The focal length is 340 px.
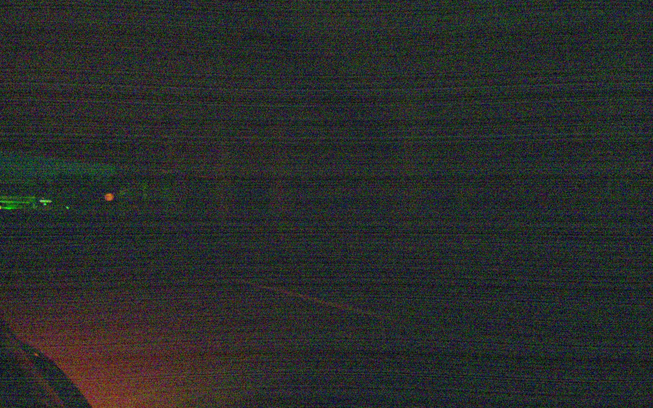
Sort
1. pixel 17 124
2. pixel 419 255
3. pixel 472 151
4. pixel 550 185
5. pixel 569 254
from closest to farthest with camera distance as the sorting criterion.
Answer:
1. pixel 569 254
2. pixel 419 255
3. pixel 17 124
4. pixel 472 151
5. pixel 550 185

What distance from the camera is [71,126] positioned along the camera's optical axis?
15492 mm

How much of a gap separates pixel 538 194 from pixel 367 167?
14.5 metres

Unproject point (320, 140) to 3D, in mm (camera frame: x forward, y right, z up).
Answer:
(20826, -32, 3686)

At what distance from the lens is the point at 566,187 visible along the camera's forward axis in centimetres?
2826

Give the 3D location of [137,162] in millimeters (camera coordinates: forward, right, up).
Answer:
(25779, -14005, 2984)

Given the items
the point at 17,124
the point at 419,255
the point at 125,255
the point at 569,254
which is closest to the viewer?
the point at 569,254

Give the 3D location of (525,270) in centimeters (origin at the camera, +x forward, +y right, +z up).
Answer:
(736, 443, -143)

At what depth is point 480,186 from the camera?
108 ft

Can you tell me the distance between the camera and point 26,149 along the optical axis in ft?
64.0

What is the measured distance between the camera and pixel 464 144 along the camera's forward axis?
68.7ft

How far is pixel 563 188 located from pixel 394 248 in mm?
25408

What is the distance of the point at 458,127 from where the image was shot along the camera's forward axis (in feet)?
54.8

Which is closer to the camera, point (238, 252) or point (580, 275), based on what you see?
point (580, 275)

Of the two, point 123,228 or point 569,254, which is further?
point 123,228

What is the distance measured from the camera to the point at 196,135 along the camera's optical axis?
713 inches

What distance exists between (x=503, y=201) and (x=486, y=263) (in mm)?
24042

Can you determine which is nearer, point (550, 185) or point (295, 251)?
point (295, 251)

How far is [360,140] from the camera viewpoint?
2128 cm

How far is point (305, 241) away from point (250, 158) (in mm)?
12877

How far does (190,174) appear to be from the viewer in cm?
2192

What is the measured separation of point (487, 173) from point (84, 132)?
31.8m

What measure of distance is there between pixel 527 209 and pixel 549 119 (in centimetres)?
1246
